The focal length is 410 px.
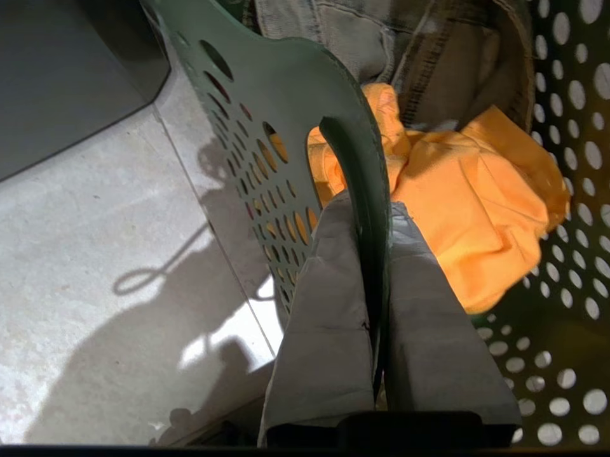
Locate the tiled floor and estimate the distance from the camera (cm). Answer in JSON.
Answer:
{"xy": [50, 254], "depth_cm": 56.8}

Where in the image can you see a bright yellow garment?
(469, 204)

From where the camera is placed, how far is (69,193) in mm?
576

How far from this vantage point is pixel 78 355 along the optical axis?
568 millimetres

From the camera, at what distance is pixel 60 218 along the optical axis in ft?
1.88

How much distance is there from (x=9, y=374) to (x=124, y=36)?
0.46 metres

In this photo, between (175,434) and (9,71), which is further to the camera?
(175,434)

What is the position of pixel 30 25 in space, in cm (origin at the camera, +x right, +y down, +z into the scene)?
(-22.5, -16.7, 35.2)

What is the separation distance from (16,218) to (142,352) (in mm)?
243

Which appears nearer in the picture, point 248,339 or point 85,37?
point 85,37

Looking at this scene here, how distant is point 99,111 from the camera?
0.53m

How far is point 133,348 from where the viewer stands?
1.898ft

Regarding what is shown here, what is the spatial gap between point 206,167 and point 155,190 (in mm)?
77

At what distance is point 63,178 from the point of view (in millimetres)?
575

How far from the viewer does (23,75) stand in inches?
15.41

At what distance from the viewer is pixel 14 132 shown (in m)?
0.46

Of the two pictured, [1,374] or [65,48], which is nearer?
[65,48]

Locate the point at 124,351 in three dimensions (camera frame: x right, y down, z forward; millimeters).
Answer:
(-248, 170, 577)

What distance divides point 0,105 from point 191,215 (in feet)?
0.83
